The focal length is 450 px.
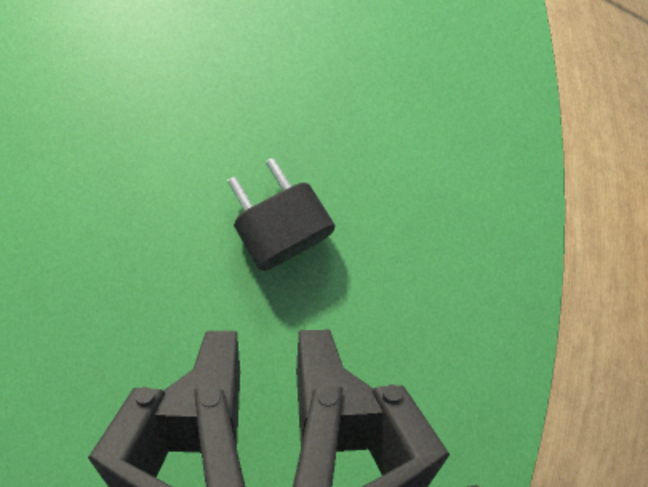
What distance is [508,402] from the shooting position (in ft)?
0.626

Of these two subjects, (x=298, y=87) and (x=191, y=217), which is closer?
(x=191, y=217)

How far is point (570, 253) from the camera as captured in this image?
3.806ft

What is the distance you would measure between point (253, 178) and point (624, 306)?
1.340 metres

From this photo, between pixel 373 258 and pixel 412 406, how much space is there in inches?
4.22

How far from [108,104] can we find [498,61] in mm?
224

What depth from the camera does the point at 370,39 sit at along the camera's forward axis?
0.778ft

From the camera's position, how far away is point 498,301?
20.4 centimetres

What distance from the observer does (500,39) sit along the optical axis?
0.830ft

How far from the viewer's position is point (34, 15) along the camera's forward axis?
216mm

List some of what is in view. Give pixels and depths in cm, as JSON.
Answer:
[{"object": "plug", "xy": [280, 221], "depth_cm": 18.1}]

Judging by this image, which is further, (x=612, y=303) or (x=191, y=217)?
(x=612, y=303)

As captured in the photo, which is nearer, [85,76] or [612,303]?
[85,76]

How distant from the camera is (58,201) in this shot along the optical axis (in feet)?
0.615

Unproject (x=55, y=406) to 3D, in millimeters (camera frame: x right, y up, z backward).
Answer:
(-113, -72, -162)

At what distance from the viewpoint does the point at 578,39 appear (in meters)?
1.433

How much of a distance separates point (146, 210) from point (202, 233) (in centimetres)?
2.8

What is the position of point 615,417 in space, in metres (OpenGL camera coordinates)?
(0.835, -0.490, -1.047)
